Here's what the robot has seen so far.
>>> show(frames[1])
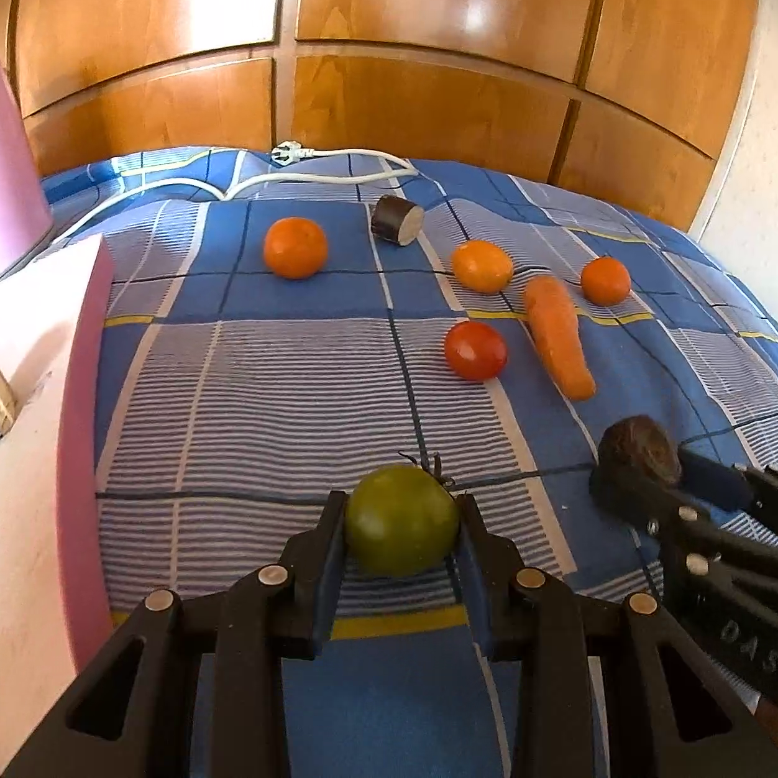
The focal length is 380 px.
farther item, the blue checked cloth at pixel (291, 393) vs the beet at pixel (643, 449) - the blue checked cloth
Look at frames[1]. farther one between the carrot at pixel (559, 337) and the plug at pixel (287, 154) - the plug
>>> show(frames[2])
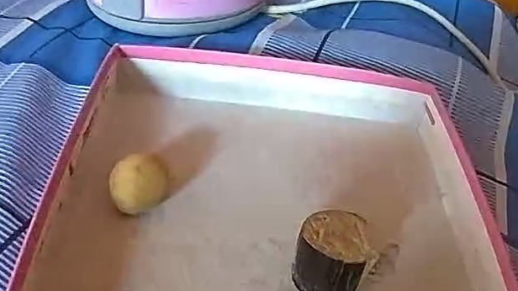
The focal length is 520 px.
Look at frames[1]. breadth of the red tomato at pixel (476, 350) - 3 cm
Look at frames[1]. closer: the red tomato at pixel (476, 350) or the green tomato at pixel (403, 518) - the green tomato
